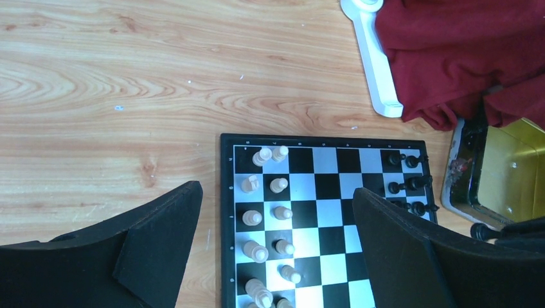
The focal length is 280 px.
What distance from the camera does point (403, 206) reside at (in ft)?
1.148

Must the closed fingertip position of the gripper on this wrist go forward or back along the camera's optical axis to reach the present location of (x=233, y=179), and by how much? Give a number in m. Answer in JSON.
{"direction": "forward", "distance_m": 0.156}

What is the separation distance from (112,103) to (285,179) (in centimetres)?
20.6

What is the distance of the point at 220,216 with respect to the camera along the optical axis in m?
0.298

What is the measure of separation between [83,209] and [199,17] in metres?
0.261

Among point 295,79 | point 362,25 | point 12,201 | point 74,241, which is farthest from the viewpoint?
point 362,25

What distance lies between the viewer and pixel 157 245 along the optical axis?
3.81 inches

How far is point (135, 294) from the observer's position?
8.3 cm

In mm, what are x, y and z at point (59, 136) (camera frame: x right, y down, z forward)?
(-224, -21, 281)

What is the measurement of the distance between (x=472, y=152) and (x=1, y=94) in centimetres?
55.7

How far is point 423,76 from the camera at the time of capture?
0.378 meters

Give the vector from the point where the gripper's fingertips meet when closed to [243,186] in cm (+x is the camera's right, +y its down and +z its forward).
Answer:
(-3.6, 1.3, 15.1)

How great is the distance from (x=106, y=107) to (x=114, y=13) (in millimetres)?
117

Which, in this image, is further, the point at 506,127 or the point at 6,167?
the point at 506,127

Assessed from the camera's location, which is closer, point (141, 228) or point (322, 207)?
point (141, 228)

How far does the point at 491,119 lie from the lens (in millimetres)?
359

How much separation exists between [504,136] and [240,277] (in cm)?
47.3

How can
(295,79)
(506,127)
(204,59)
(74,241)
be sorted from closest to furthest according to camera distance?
1. (74,241)
2. (204,59)
3. (295,79)
4. (506,127)

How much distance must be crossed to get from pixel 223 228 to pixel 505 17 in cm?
36.3

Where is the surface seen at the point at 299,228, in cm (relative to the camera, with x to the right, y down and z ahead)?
(2.5, 8.1, 31.4)

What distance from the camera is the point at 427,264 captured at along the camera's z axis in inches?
2.94

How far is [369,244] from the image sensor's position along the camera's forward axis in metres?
0.120

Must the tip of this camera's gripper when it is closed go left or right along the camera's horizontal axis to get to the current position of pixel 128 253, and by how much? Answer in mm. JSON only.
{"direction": "left", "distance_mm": 42}

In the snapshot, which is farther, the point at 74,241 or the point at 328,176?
the point at 328,176

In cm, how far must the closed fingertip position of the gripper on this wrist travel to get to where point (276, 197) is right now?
16.7

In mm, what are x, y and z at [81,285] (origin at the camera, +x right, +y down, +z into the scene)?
(-43, 28, 60)

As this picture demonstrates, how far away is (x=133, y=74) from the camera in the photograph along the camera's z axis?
0.314 m
